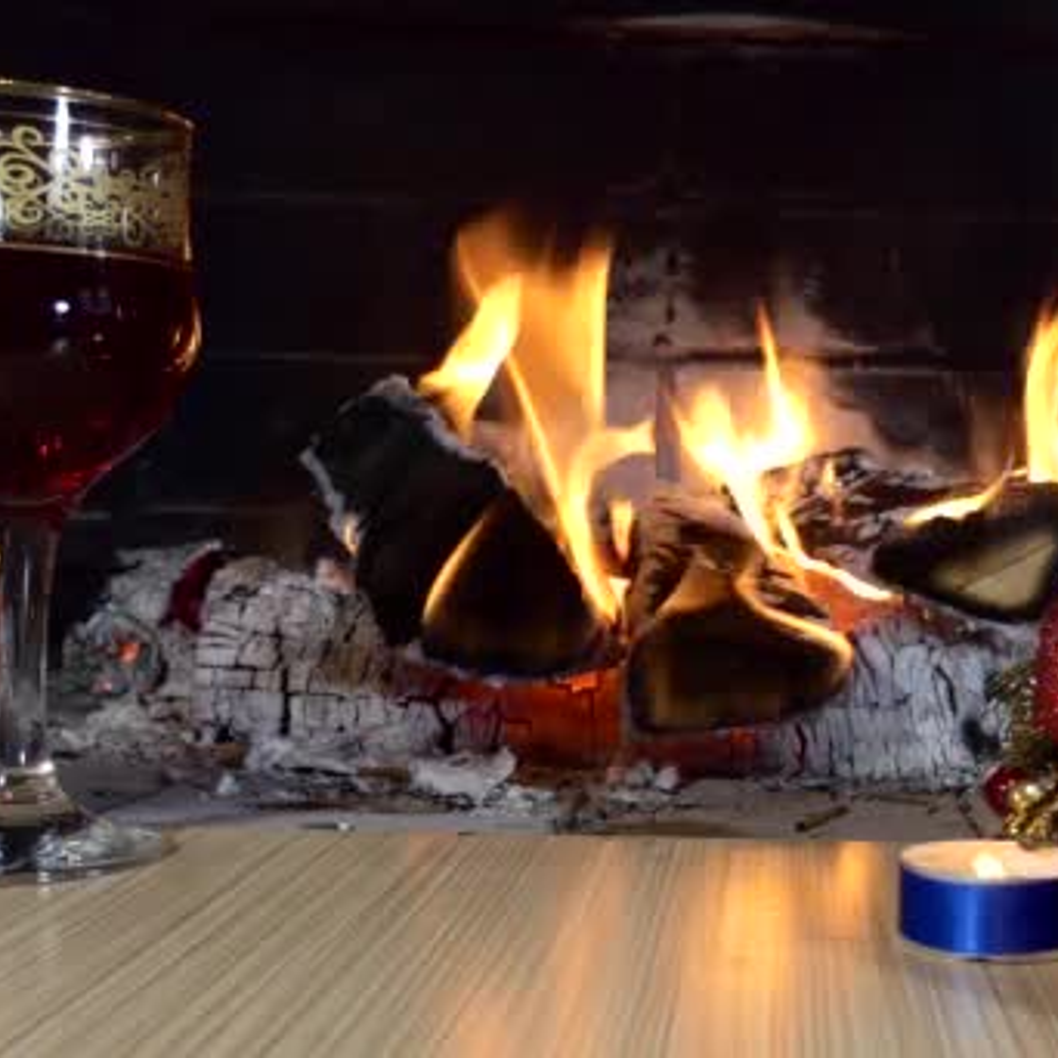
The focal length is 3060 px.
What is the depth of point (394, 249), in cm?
132.7
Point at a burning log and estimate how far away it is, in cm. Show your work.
Location: (447, 542)
Opposite edges: (335, 416), (561, 669)
Apparent size = sqrt((561 - 335)^2 + (669 - 416)^2) = 339 px
Actual size ≈ 13.2 cm
Depth = focal length * actual size / apparent size = 3060 * 13.2 / 339 = 119.2 cm
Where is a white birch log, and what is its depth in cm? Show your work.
Location: (403, 706)
Opposite edges: (69, 651), (997, 716)
Apparent size = sqrt((997 - 69)^2 + (716 - 651)^2) = 930 px
Actual size ≈ 35.8 cm
Depth = focal length * actual size / apparent size = 3060 * 35.8 / 930 = 117.8 cm
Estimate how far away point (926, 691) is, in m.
1.179
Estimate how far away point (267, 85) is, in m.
1.322
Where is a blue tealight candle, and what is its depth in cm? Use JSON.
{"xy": [997, 901], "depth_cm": 59.2}
